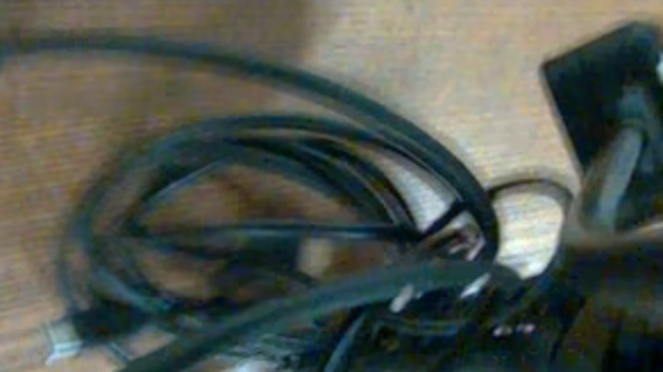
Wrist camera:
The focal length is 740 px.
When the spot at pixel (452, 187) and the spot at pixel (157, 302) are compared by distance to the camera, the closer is the spot at pixel (157, 302).
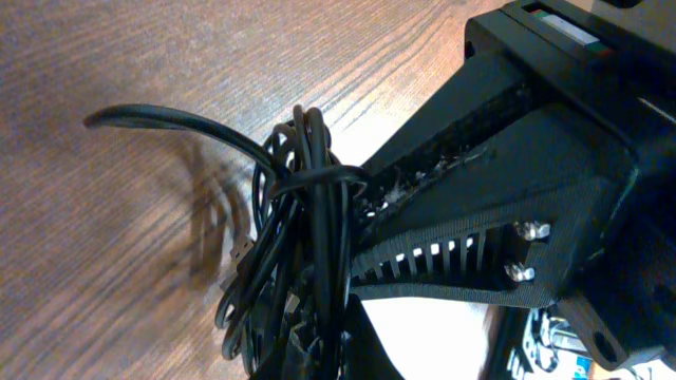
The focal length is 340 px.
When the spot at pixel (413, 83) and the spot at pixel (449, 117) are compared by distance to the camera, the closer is the spot at pixel (449, 117).
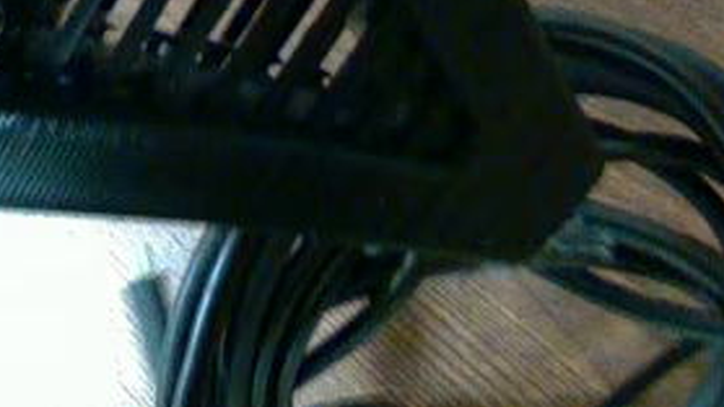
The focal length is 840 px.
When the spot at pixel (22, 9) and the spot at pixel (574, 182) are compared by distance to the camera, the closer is the spot at pixel (22, 9).
